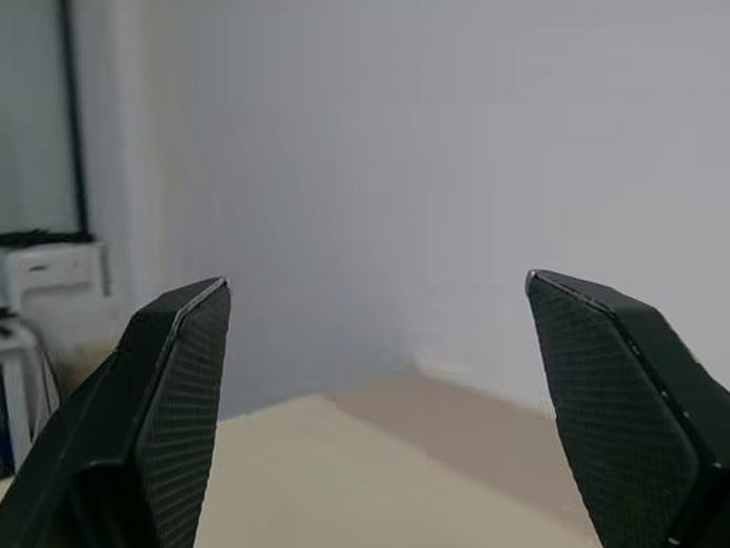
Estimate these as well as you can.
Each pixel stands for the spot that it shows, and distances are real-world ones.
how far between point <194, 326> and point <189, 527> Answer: 2.7 cm
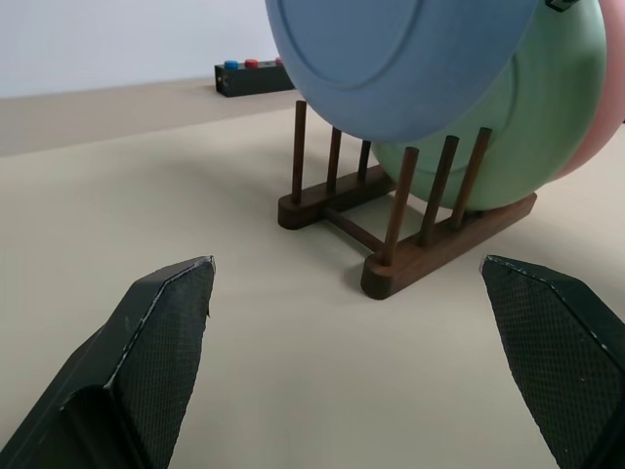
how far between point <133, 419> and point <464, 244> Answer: 27.2 cm
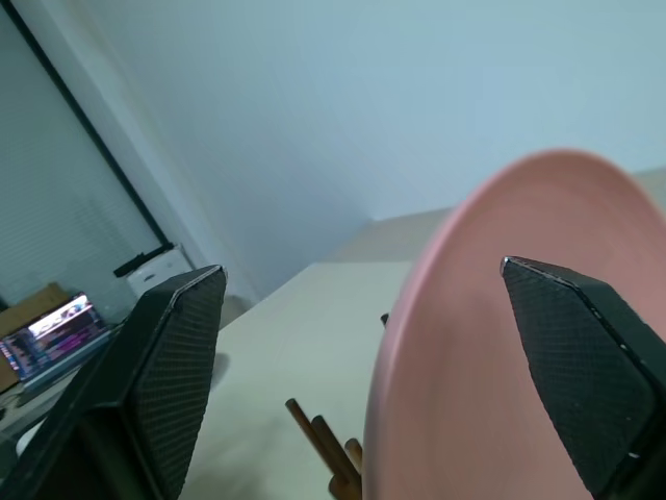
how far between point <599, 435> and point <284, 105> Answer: 92.1 cm
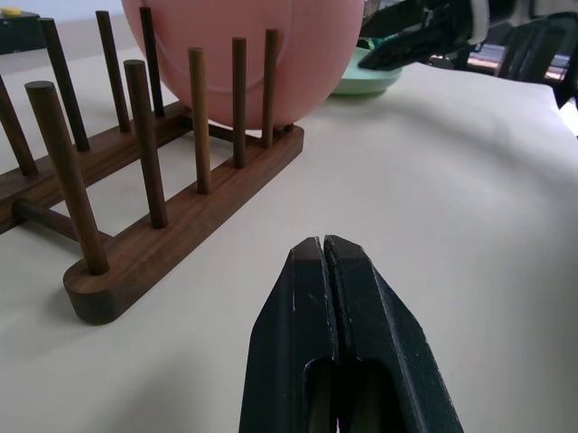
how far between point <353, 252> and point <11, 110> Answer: 20.6 cm
